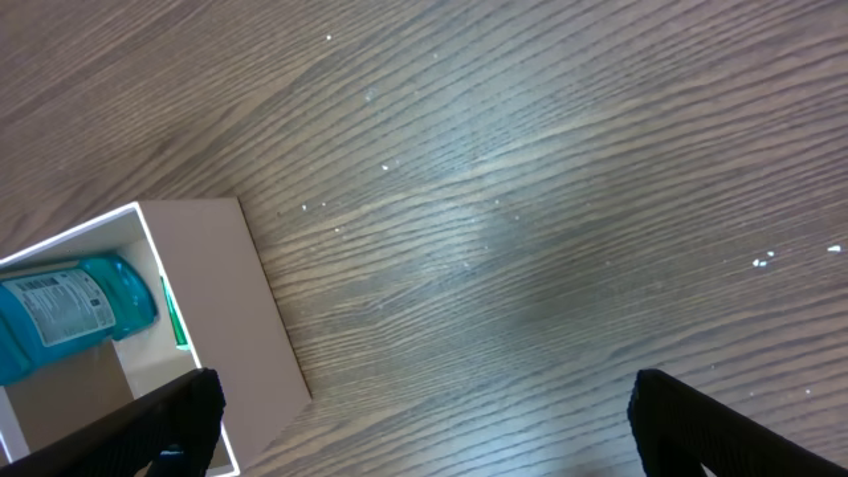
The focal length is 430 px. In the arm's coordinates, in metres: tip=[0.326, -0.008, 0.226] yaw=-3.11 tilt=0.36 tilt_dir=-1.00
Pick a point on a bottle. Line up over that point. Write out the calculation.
Bottle: pixel (72, 305)
Where the gripper would land: (482, 247)
Error right in the image ≈ -0.310 m
Error up in the image ≈ -0.045 m
Image right, in the arm's axes = (cos(yaw), sin(yaw)) = (cos(-3.11), sin(-3.11)) = (-1.000, -0.032)
Image up, in the arm's axes = (-sin(yaw), cos(yaw)) = (0.032, -1.000)
Move = error right × image right + error up × image up = -0.310 × (-1.000, -0.032) + (-0.045) × (0.032, -1.000) = (0.309, 0.055) m
Target = tip + move = (0.326, -0.008) + (0.309, 0.055) = (0.635, 0.047) m
Distance to move = √(0.309² + 0.055²) = 0.314 m
Lined up to begin with (within 0.02 m)? 0.314 ≥ 0.02, so no
